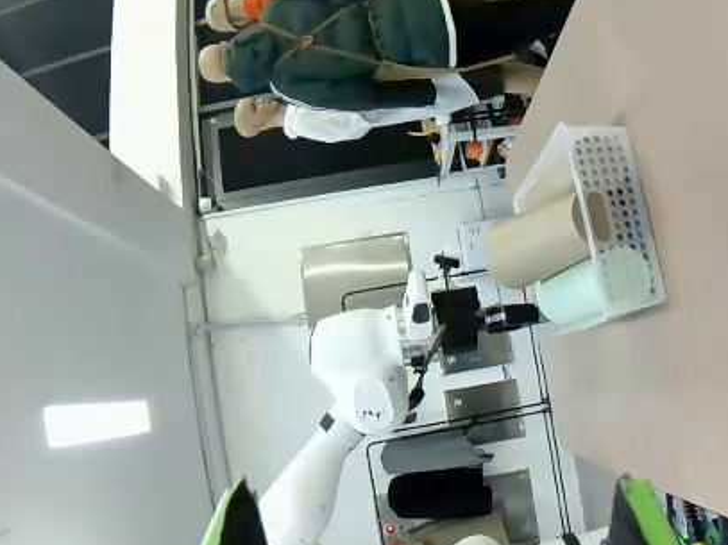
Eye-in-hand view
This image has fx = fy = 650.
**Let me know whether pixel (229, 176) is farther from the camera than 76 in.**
yes

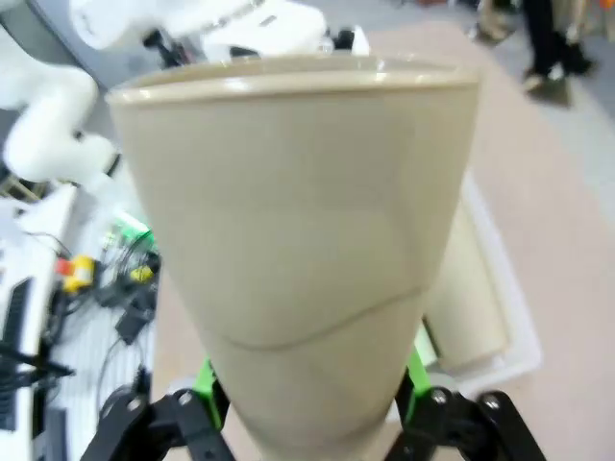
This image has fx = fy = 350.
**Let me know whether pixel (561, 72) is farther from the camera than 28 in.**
yes

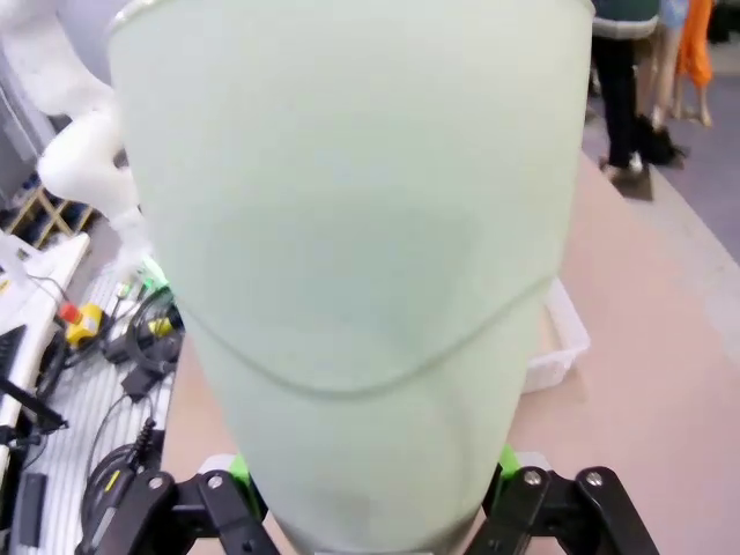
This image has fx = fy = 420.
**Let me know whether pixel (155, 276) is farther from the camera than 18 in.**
yes

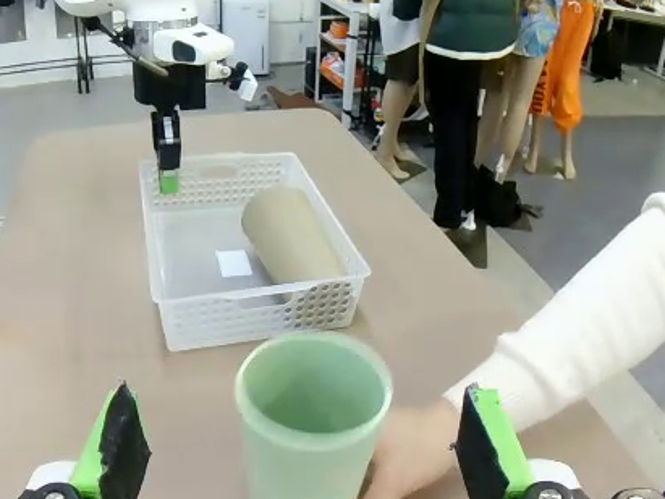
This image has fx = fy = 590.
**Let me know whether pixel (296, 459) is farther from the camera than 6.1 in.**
yes

